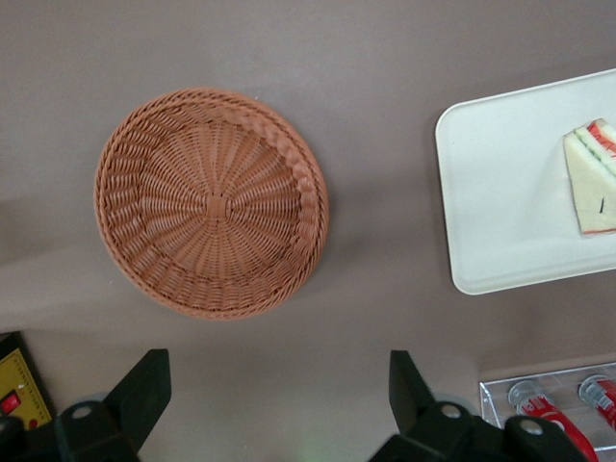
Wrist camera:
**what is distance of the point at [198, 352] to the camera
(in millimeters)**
583

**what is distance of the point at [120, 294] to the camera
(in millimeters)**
557

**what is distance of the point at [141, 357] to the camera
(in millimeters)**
588

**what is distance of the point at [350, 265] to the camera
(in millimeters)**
536

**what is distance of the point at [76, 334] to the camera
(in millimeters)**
578

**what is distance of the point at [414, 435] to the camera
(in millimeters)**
92

